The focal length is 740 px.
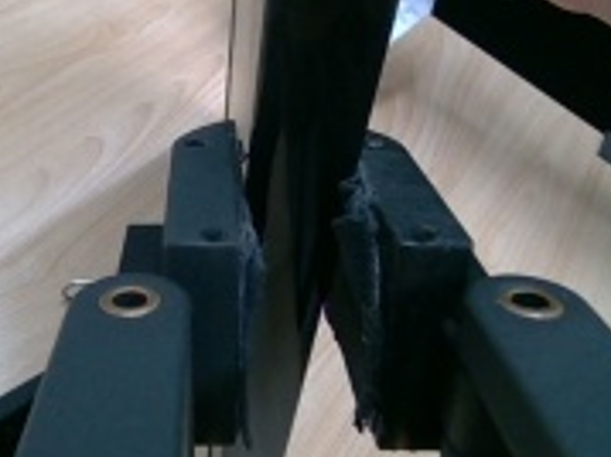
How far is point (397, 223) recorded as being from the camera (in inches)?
3.27

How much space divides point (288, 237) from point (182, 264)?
0.055 feet

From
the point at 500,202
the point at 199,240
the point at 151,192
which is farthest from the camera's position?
the point at 500,202

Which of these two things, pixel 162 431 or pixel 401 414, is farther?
pixel 401 414

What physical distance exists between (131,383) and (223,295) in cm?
1.9

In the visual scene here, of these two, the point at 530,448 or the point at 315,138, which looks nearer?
the point at 530,448

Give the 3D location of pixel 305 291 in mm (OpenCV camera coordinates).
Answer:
(0, 8, 95)

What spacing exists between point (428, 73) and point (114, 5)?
0.261 meters

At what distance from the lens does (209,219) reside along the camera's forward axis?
0.275ft

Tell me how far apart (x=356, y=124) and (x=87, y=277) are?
0.289 meters

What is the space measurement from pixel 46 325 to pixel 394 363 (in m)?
0.272

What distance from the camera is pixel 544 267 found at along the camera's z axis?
1.686 ft

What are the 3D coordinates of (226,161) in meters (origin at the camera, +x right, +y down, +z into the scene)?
(-0.011, -0.009, 0.099)

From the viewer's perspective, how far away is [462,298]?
80mm

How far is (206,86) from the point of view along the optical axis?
18.80 inches

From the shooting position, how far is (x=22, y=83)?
0.407 metres

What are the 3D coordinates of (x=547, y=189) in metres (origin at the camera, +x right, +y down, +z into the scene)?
(0.178, -0.030, 0.578)

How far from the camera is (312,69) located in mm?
79

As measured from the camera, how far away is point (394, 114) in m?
0.552

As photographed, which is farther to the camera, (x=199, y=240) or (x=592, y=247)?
(x=592, y=247)

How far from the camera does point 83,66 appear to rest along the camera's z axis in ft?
1.437

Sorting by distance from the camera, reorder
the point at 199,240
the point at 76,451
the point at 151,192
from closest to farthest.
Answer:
the point at 76,451 < the point at 199,240 < the point at 151,192

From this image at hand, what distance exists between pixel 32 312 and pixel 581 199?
1.400 feet
